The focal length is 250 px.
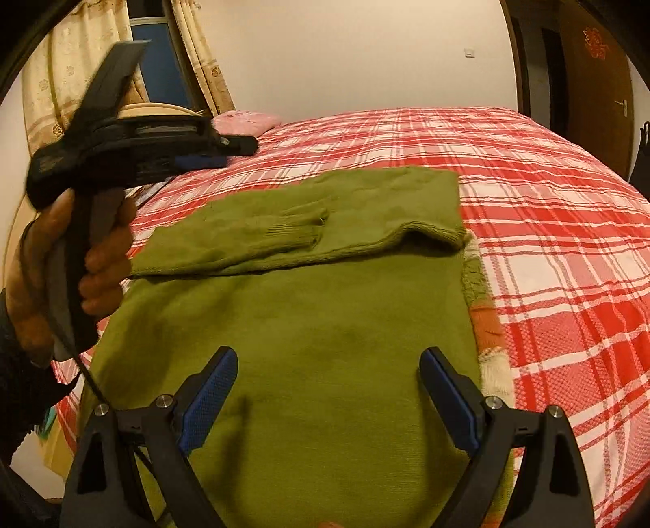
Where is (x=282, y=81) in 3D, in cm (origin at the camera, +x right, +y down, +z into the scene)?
(-34.8, -152.7, 145.4)

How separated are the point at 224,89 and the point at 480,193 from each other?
1.965 meters

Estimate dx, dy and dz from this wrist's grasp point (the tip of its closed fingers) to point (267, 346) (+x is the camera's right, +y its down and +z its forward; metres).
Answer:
(-0.041, 0.009, 0.031)

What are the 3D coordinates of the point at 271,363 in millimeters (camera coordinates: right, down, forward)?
(-35, 53, 150)

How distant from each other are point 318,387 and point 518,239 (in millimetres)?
218

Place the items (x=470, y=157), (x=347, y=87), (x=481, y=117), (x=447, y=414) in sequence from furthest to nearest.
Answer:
(x=347, y=87), (x=481, y=117), (x=470, y=157), (x=447, y=414)

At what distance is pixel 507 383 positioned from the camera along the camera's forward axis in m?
0.101

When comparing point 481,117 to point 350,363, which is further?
point 481,117

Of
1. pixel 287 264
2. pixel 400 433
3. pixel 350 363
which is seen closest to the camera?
pixel 400 433

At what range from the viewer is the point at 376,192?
0.273m

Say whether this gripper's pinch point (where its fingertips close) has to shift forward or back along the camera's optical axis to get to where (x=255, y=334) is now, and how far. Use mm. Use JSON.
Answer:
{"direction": "forward", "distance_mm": 42}

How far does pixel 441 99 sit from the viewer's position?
58.14 inches

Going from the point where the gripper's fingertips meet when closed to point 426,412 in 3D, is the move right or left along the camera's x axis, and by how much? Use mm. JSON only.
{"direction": "right", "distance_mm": 49}

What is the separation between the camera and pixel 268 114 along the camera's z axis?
126.7cm

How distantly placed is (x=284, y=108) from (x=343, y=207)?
6.143 feet

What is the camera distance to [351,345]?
147mm

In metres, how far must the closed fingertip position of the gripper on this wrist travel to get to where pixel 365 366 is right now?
0.025

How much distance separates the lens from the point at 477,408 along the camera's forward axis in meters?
0.065

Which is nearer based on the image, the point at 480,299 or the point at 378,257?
the point at 480,299

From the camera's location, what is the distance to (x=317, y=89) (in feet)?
4.970

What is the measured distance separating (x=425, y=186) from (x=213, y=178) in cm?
57.0

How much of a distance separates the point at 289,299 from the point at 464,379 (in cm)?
13.8

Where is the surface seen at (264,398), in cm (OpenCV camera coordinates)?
(-3.8, 7.1, 13.4)

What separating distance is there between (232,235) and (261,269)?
0.273ft

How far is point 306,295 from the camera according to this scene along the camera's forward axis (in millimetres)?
189

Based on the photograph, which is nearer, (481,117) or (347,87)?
(481,117)

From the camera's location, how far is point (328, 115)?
1.654m
